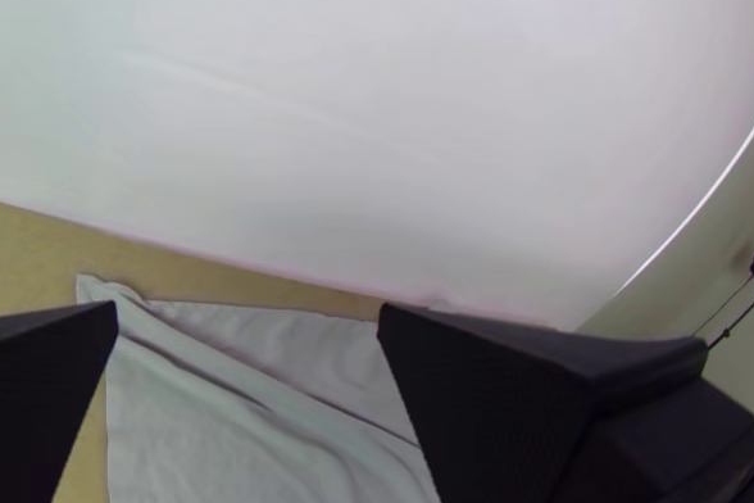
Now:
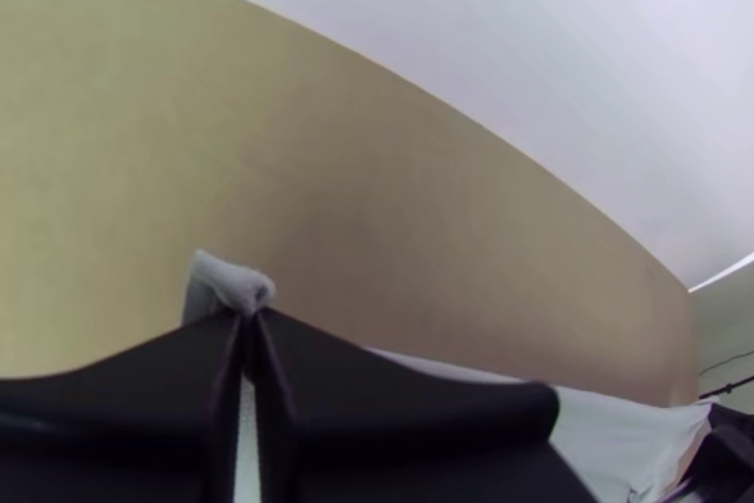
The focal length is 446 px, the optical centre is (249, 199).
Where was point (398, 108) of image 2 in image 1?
[209, 284]
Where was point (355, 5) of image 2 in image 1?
[177, 228]
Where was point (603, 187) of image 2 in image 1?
[402, 287]
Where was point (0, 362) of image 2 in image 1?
hidden
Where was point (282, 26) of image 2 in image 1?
[137, 249]
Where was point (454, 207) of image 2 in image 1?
[248, 334]
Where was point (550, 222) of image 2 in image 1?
[340, 326]
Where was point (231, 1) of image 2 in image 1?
[107, 239]
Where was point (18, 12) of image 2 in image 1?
out of view
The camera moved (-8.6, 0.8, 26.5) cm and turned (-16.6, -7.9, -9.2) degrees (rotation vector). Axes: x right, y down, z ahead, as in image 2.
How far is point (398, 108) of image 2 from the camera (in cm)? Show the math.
Same point in image 1: (209, 284)
Lens distortion: too large to triangulate
Depth: about 31.4 cm
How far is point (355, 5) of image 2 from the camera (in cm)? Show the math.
Same point in image 1: (177, 228)
Lens distortion: too large to triangulate
Depth: about 30.3 cm
